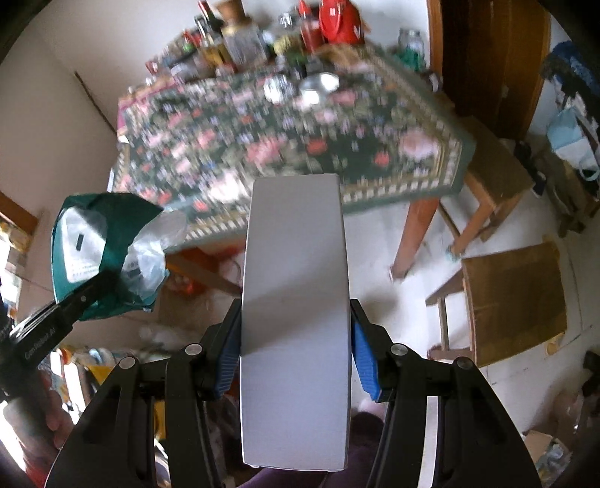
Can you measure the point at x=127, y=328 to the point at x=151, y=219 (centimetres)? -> 98.2
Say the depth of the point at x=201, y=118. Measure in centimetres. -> 43.4
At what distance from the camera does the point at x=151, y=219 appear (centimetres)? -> 15.7
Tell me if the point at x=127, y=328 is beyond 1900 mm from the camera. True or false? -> False.
